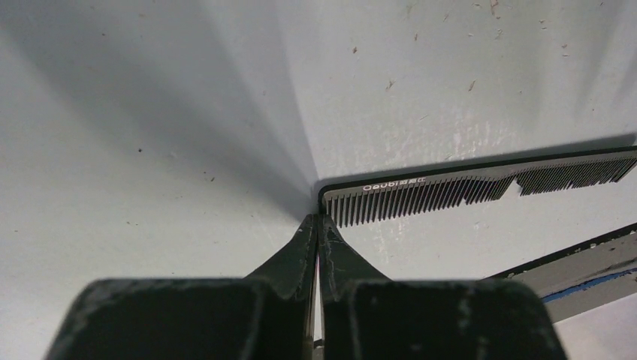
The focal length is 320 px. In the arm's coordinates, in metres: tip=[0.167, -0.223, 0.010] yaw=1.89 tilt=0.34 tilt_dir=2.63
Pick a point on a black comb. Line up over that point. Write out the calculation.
Black comb: pixel (361, 202)
Where the gripper would land: (315, 217)
Error right in the picture ≈ 0.021 m
Error up in the picture ≈ 0.006 m
Picture right, in the arm's axes = (cos(yaw), sin(yaw)) = (cos(1.89), sin(1.89)) = (-0.314, 0.949)
Picture up, in the arm's axes = (-sin(yaw), cos(yaw)) = (-0.949, -0.314)
Move = error right · picture right + error up · picture up = 0.021 · (-0.314, 0.949) + 0.006 · (-0.949, -0.314) = (-0.012, 0.018) m
New position = tip + move = (0.167, -0.223) + (-0.012, 0.018) = (0.155, -0.205) m
Distance to move = √((-0.012)² + 0.018²) = 0.022 m
Lined up before the move (within 0.02 m)? 0.022 ≥ 0.02, so no
